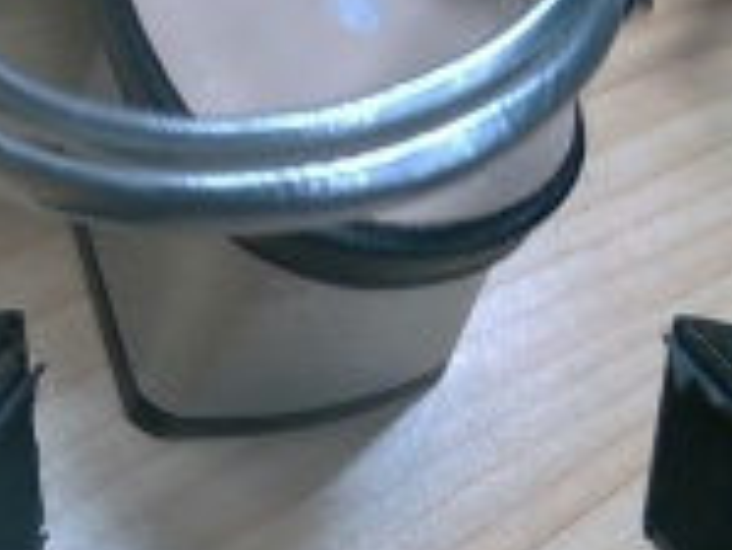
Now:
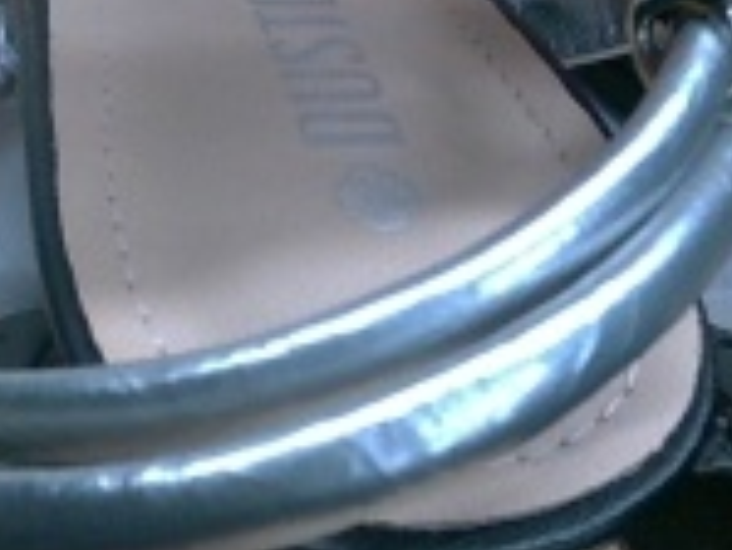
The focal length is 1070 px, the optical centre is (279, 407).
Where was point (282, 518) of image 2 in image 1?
moved
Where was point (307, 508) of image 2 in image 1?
moved
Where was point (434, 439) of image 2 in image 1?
moved
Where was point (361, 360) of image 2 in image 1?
moved
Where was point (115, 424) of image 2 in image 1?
moved
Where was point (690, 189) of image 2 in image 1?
moved
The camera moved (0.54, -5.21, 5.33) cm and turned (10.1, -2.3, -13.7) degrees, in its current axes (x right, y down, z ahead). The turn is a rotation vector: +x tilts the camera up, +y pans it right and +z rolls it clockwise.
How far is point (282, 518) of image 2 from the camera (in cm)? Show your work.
Same point in image 1: it moved, so can't triangulate
Estimated depth: about 6.6 cm
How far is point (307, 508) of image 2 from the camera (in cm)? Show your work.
Same point in image 1: it moved, so can't triangulate
Estimated depth: about 6.6 cm
